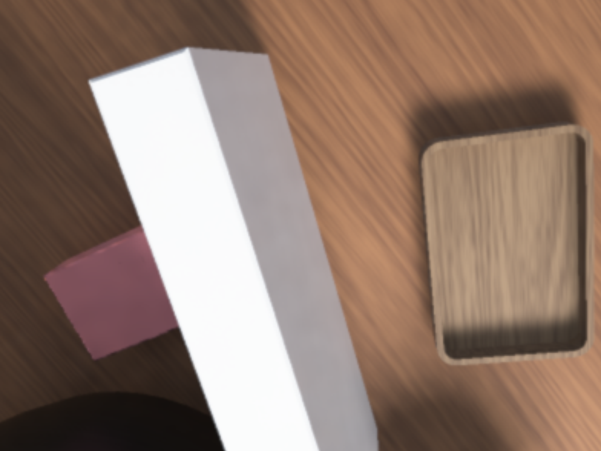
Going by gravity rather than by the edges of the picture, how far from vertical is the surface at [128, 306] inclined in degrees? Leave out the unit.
90

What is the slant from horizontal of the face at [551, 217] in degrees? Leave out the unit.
0

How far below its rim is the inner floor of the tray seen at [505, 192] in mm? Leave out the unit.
8

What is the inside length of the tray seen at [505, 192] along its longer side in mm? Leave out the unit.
82

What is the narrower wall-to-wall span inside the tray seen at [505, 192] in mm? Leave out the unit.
52

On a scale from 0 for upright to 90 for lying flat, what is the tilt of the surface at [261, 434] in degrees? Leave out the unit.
90

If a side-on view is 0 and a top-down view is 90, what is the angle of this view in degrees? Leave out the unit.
73

